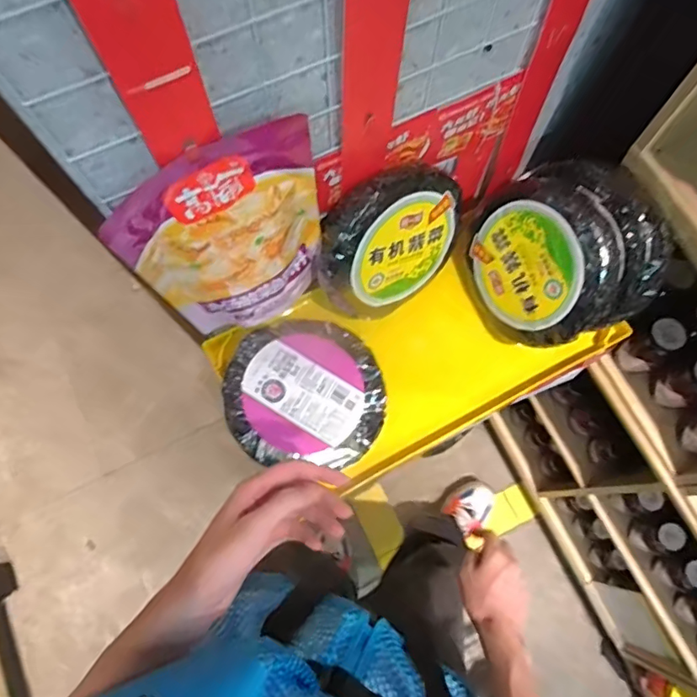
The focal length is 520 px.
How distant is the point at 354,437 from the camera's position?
679 mm

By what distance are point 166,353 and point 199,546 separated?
1.313 m

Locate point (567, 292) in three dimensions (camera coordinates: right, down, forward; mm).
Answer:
(255, -65, 598)

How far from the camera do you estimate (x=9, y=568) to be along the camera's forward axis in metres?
1.438

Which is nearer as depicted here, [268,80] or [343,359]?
[268,80]

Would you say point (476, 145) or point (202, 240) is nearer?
point (202, 240)

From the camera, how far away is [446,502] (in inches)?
55.24

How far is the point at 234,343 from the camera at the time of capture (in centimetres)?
69.4

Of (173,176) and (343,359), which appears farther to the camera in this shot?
(343,359)

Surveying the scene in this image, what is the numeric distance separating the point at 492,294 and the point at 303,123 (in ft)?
1.196

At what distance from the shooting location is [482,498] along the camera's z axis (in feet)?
4.532

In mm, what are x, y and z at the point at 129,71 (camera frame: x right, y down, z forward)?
(-139, -175, 326)

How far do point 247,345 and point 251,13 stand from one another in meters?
0.404

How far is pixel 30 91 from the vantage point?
32.8 centimetres

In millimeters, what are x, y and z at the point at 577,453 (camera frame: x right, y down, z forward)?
(490, 224, 1099)

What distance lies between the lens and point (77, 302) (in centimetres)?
170.6

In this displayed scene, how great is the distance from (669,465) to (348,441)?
503mm

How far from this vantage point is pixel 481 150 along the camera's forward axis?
25.99 inches

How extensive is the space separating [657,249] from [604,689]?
1.280 metres

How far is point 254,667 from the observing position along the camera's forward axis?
1.141ft

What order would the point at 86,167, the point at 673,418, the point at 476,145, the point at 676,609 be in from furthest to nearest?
the point at 676,609, the point at 673,418, the point at 476,145, the point at 86,167

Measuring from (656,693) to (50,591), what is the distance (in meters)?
1.544

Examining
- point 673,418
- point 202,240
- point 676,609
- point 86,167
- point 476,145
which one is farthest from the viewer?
point 676,609
